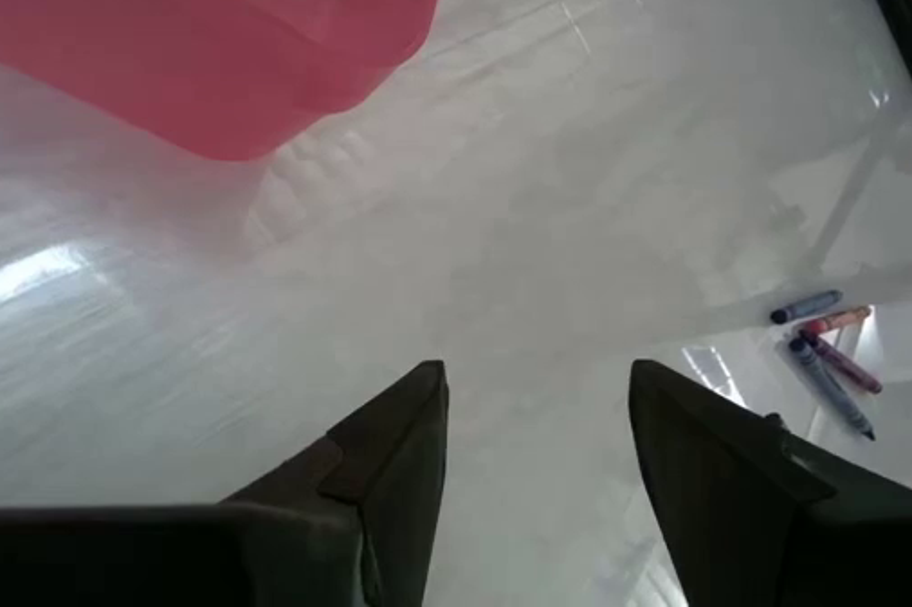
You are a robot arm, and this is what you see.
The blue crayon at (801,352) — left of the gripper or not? No
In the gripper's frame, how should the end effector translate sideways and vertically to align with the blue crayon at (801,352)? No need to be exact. Right by 7 inches; down by 4 inches
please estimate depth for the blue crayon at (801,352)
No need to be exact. About 14 inches
